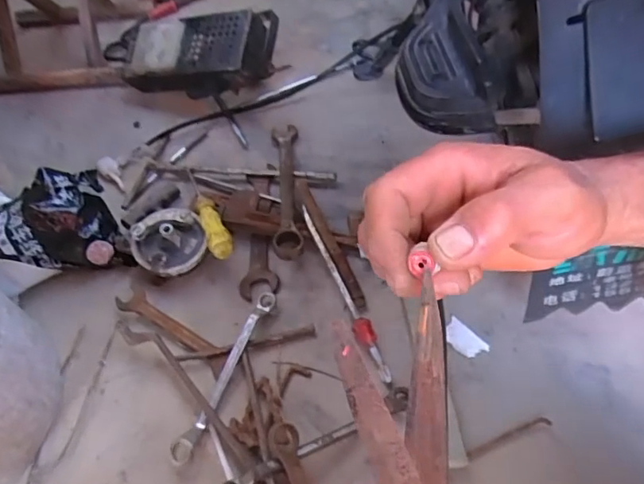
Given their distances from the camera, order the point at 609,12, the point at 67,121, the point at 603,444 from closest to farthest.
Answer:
the point at 609,12
the point at 603,444
the point at 67,121

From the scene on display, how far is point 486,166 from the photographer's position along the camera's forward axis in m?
0.242

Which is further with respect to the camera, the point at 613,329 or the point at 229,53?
the point at 229,53

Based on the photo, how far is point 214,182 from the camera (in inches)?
32.02

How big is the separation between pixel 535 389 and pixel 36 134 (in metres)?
0.878

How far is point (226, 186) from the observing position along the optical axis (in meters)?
0.806

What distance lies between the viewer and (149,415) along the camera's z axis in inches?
24.25

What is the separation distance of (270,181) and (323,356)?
29.9 centimetres

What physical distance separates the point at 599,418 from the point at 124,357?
0.566m

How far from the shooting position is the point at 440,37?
0.617 m

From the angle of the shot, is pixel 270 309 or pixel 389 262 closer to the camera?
pixel 389 262

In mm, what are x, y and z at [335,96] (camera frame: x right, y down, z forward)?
(25, -260, 935)

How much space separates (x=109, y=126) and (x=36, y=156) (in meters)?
0.130

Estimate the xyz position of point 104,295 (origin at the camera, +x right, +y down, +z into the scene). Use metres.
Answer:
(-0.297, 0.073, 0.713)

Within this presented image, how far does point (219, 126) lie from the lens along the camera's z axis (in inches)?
35.27

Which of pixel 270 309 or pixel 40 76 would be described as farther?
pixel 40 76

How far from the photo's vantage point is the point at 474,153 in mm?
245

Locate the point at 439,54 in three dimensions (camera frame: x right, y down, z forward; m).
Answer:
(0.133, -0.213, 0.594)

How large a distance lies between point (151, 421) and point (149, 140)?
0.465 meters

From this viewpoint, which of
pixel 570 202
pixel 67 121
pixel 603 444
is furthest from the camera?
pixel 67 121

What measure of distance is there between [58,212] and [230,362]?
30.0cm

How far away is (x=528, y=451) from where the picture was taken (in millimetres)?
562

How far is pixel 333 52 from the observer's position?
1006 mm
